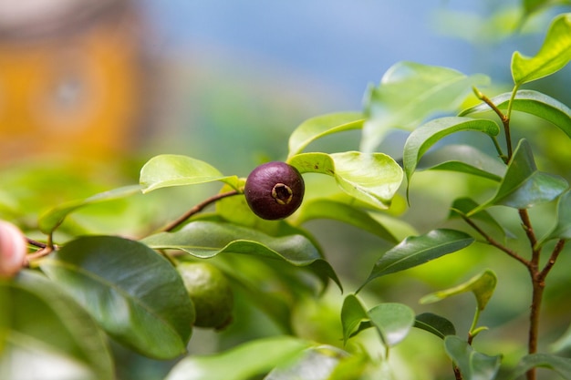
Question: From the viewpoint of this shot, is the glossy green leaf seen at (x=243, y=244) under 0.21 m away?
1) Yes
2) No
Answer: 2

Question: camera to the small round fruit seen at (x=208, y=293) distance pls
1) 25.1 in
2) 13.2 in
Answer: 2

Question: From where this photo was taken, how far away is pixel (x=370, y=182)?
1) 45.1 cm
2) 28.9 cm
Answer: 2

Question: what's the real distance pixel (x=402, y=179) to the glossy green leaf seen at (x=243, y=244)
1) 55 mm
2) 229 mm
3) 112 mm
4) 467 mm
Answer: 1

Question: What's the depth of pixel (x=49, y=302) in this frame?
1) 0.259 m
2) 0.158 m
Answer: 1

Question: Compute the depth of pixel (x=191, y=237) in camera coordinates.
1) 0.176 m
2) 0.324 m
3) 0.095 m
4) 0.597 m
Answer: 2

